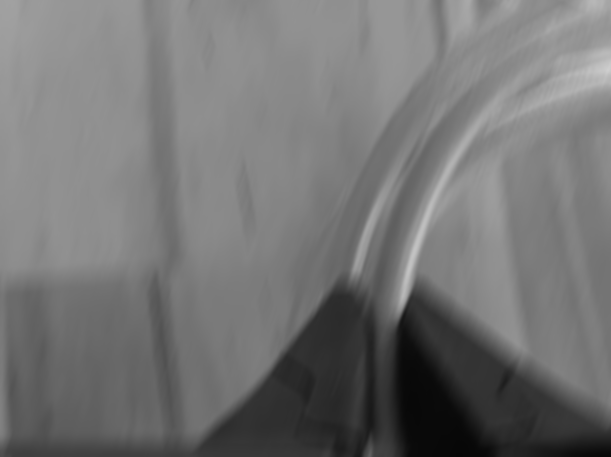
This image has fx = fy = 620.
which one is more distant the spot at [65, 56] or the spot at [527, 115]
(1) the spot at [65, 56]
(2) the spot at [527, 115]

(1)

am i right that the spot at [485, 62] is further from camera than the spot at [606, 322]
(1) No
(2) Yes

(1)

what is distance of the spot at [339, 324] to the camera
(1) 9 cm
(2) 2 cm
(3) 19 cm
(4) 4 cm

(1)

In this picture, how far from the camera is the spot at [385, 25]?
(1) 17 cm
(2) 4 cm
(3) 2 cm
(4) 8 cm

(1)

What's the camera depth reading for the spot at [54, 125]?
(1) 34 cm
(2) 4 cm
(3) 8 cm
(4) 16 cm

(4)

